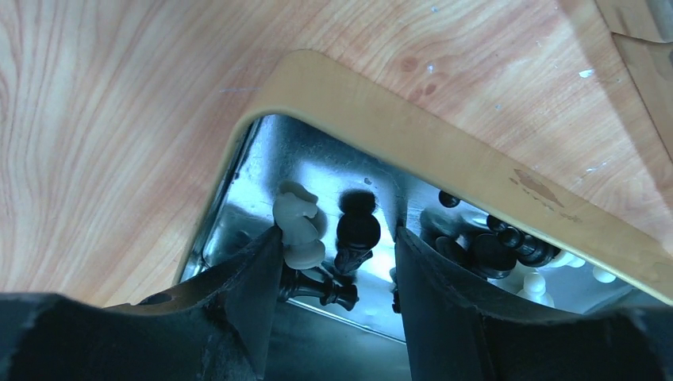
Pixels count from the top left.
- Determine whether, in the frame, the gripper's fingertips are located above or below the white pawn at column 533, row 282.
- Above.
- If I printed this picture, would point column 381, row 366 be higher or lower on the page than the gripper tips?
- Lower.
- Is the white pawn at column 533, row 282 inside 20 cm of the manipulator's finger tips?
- Yes.
